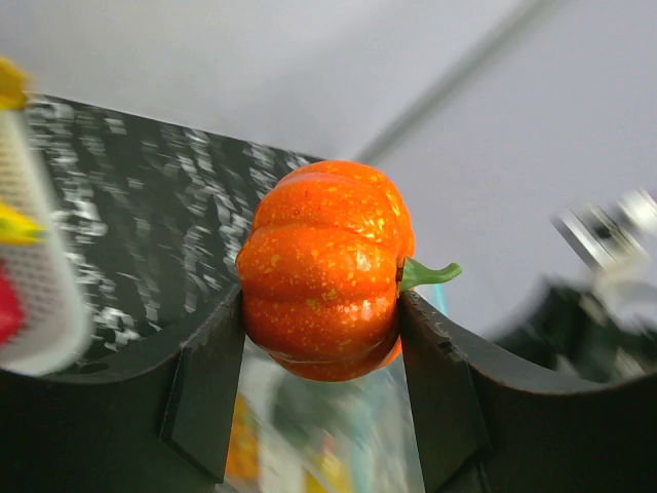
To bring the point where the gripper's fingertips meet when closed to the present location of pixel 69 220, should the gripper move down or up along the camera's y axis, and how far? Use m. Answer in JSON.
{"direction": "up", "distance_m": 0.053}

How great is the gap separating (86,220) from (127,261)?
65 mm

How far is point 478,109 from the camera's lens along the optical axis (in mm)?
812

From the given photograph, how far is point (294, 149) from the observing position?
0.843 m

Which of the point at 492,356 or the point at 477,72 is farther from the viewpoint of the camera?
the point at 477,72

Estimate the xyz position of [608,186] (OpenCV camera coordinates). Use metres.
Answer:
(0.472, -0.108, 0.671)

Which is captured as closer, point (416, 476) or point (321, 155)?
point (416, 476)

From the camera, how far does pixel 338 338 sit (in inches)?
4.68

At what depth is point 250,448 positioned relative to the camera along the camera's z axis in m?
0.452

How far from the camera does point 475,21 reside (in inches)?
27.86

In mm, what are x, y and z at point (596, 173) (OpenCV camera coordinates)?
(459, -133, 682)

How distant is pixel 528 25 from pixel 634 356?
708 mm

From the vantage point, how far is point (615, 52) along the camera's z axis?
0.661 metres

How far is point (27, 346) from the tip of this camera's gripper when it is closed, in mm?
270

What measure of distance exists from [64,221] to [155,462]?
0.459m

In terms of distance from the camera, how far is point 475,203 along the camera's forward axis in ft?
2.683

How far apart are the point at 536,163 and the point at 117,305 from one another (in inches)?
28.60

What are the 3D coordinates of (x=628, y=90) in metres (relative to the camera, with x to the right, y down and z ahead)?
(0.491, -0.262, 0.651)

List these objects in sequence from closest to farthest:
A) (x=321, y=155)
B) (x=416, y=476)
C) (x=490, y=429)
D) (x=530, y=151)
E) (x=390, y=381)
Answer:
(x=490, y=429) → (x=416, y=476) → (x=390, y=381) → (x=530, y=151) → (x=321, y=155)

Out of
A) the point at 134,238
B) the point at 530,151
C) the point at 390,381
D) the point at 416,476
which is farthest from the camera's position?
the point at 530,151

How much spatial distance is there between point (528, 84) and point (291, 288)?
0.809 m

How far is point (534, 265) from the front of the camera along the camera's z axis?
747 mm

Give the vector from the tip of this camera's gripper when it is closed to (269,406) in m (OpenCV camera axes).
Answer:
(-0.073, 0.174, 0.346)

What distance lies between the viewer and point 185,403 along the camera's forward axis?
85 mm

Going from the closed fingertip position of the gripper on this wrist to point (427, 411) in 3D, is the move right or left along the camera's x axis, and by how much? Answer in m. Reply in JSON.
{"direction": "right", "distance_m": 0.029}

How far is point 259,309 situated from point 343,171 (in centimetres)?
5.7

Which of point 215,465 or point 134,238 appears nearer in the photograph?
point 215,465
